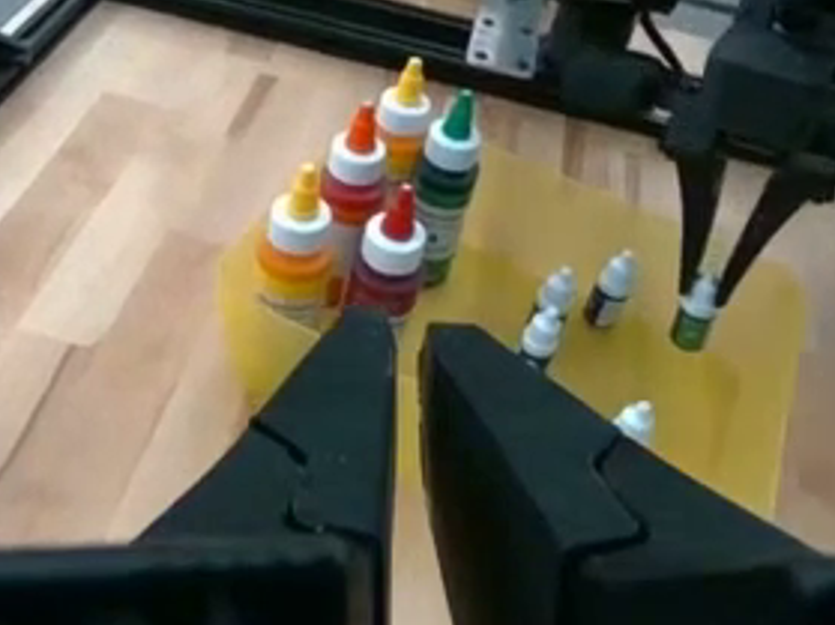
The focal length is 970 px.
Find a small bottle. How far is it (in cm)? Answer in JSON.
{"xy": [297, 243], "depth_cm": 42.8}
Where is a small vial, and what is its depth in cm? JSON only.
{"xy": [695, 312], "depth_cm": 49.1}
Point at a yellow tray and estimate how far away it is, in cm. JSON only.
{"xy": [543, 219], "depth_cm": 57.2}
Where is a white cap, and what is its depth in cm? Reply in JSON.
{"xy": [543, 327], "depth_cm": 48.6}
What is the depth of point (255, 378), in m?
0.463
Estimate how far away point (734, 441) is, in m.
0.490
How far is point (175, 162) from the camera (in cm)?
59.9
